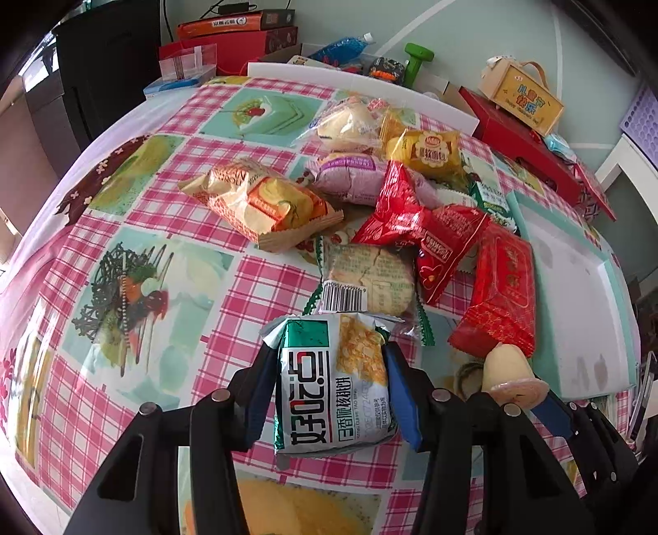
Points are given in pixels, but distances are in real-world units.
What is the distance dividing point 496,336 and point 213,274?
0.187 meters

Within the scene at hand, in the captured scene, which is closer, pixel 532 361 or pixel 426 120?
pixel 532 361

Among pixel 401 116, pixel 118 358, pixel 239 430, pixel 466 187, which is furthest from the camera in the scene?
pixel 401 116

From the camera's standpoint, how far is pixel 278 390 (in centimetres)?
9.8

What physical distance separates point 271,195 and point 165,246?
91mm

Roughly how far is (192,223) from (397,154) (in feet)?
0.598

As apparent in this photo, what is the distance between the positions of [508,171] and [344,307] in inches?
13.95

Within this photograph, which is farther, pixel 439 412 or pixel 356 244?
pixel 356 244

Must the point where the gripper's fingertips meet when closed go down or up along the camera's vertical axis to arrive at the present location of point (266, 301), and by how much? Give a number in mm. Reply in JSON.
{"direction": "up", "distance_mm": 24}

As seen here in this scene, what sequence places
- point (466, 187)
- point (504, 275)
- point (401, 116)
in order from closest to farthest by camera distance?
point (504, 275)
point (466, 187)
point (401, 116)

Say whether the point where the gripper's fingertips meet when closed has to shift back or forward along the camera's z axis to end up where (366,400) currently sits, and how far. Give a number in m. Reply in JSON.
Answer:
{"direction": "back", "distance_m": 0.030}

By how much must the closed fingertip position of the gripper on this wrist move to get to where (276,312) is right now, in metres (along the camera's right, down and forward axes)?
(-0.030, -0.017, 0.018)

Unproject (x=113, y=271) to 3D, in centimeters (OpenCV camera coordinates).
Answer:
(-16.2, -0.9, 14.0)

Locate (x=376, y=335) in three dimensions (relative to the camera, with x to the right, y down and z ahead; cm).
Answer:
(2.3, 2.4, 11.7)

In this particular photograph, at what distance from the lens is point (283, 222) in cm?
13.6

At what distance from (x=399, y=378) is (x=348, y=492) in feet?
0.268

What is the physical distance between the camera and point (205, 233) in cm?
16.5

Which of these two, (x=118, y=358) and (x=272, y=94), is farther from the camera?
(x=272, y=94)

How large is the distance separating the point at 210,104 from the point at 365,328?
0.325 m

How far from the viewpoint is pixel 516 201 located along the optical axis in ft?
0.762

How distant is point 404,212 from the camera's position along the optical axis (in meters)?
0.140

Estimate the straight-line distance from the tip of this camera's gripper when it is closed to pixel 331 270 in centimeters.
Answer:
4.5

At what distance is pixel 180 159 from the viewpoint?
7.85 inches

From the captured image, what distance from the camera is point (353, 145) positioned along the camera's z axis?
20.3cm

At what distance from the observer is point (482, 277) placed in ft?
0.474

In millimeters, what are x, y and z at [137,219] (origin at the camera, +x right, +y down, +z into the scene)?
(-160, -54, 164)

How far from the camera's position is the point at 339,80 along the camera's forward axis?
1.009 feet
